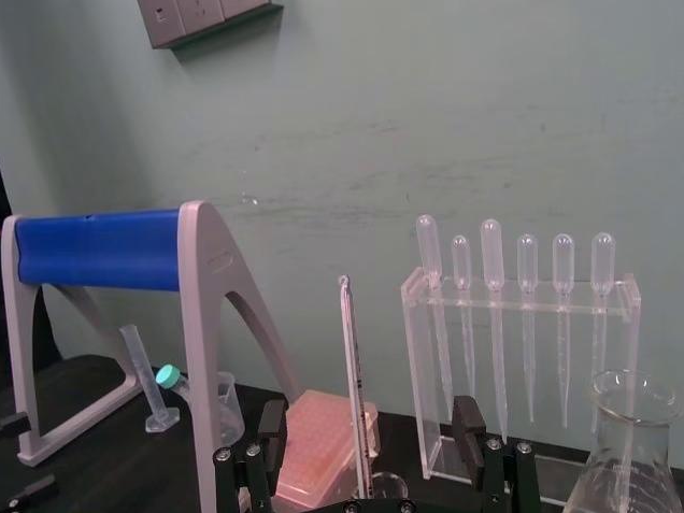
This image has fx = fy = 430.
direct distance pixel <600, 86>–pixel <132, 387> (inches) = 28.3
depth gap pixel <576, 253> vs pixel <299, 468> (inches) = 8.6
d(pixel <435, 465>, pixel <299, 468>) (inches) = 5.2
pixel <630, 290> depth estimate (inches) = 10.7
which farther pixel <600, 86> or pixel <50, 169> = pixel <50, 169>
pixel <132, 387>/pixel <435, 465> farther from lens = pixel <132, 387>
